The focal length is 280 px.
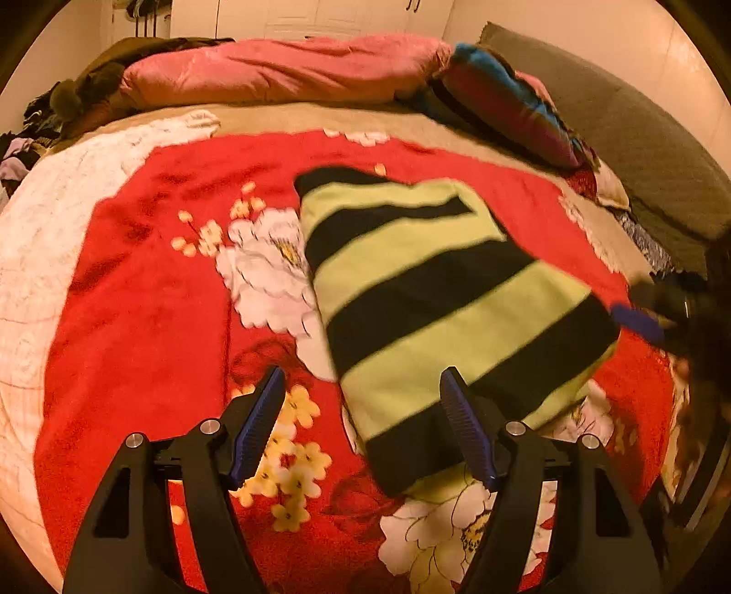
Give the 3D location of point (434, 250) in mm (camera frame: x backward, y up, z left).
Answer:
(-181, 34, -47)

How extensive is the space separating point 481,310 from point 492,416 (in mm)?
88

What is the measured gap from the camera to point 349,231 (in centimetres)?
20.2

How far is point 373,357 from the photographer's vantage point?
0.157 metres

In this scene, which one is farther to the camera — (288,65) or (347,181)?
(288,65)

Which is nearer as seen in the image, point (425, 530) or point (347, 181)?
point (425, 530)

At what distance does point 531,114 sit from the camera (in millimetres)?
508

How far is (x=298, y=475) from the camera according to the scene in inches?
5.85

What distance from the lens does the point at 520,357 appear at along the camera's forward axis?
5.70 inches

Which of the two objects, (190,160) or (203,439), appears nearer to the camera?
(203,439)

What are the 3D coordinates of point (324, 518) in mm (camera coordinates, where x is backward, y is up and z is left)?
(-134, -135, 24)

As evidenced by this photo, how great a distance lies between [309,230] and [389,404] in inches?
5.99

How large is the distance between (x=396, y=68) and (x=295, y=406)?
2.474 ft

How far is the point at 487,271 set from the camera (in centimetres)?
16.6

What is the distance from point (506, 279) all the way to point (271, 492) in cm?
20.0

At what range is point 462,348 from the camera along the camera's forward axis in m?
0.148

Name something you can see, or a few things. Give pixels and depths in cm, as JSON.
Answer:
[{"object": "pink quilt", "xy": [283, 69], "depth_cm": 46.8}]

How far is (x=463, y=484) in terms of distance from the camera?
159mm
